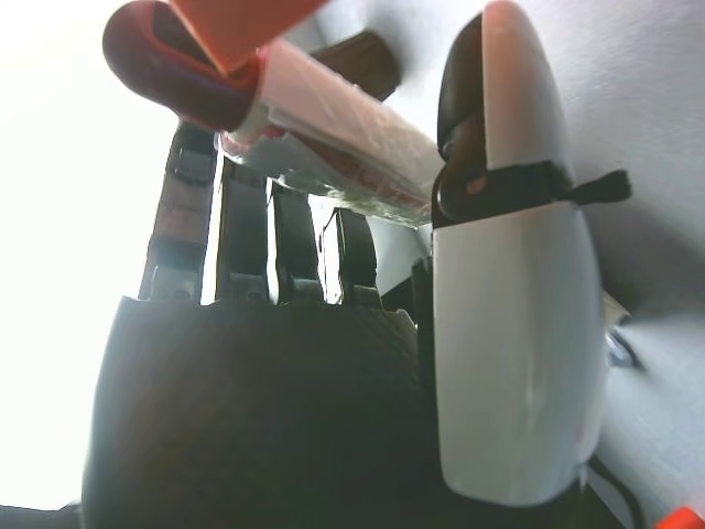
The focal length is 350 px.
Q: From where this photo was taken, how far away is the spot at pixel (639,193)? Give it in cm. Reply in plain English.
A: The spot at pixel (639,193) is at a depth of 14.8 cm.
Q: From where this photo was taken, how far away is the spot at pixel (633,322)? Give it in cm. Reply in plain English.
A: The spot at pixel (633,322) is at a depth of 19.5 cm.
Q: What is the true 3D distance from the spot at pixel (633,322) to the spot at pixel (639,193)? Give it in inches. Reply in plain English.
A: distance from the spot at pixel (633,322) to the spot at pixel (639,193) is roughly 3.4 in
